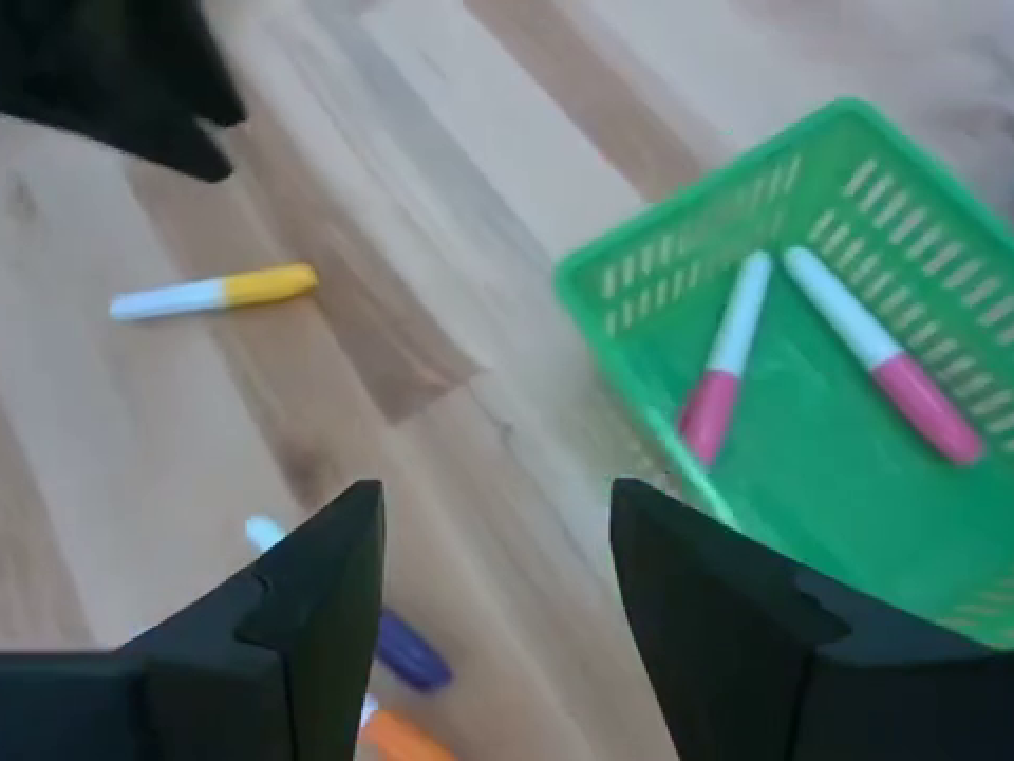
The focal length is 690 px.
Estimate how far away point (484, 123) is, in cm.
29.4
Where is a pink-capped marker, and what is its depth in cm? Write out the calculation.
Position in the image: (915, 394)
Opposite edges: (791, 250), (973, 462)
Apparent span = √((973 - 791)² + (462 - 250)²) = 279 px
Real span ≈ 8.8 cm
Depth = focal length × real span / apparent span = 690 × 8.8 / 279 = 21.8 cm
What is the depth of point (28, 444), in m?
0.276
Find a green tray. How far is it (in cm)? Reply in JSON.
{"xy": [970, 542], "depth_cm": 21.1}
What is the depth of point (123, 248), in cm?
30.2
